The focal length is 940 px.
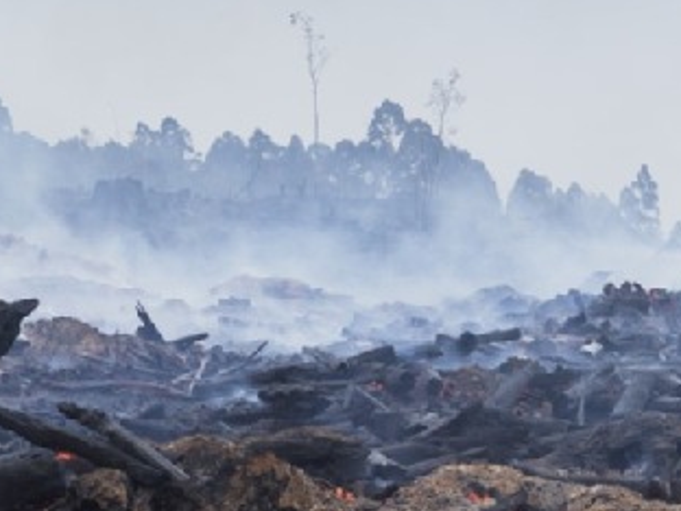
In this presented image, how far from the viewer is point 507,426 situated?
1534cm

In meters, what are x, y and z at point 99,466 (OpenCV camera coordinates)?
(-2.26, 2.04, 9.69)

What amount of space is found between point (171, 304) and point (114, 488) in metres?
45.5

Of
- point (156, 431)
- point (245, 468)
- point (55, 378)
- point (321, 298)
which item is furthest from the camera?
point (321, 298)

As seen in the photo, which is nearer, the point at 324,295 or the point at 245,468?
the point at 245,468

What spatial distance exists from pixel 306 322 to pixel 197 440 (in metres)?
45.9

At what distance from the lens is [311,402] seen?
16.5 meters

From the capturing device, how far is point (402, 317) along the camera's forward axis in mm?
53103

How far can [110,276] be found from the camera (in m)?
68.2

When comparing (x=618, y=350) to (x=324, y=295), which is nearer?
(x=618, y=350)

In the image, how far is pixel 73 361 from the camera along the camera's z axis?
28.6m

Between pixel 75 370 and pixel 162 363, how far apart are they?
2.86 metres

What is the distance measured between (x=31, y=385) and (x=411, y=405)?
9741 millimetres

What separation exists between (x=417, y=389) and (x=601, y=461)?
22.8 ft

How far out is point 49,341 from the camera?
31008mm

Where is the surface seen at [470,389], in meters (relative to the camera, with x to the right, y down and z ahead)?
(2.85, 2.96, 20.47)

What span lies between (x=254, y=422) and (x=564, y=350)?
1354cm

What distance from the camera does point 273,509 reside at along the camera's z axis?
895 cm

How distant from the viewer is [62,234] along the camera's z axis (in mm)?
81130

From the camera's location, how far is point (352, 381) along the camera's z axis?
67.7 feet

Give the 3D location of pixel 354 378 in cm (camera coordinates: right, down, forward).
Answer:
(37, 272, 2094)

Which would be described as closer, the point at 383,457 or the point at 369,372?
the point at 383,457

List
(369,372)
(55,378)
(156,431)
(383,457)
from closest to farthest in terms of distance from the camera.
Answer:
(383,457), (156,431), (369,372), (55,378)
